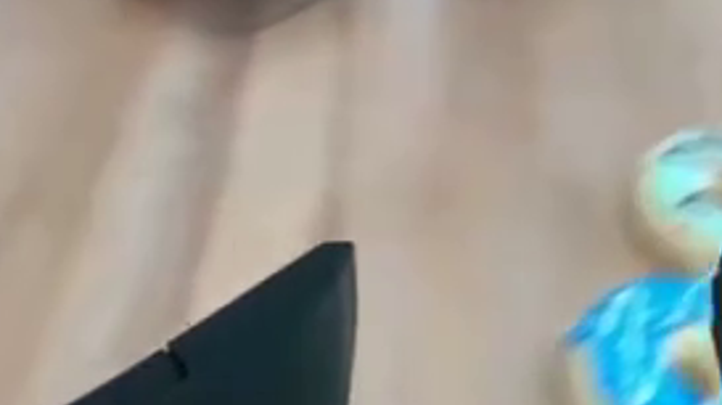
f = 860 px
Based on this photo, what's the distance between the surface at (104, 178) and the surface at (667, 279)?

Roughly 21.8cm.

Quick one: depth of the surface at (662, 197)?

Roughly 33.3cm.

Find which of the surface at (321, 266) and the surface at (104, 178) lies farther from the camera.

The surface at (104, 178).

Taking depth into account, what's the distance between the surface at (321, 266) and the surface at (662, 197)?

Roughly 26.6cm.

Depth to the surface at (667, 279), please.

Roughly 29.7cm.

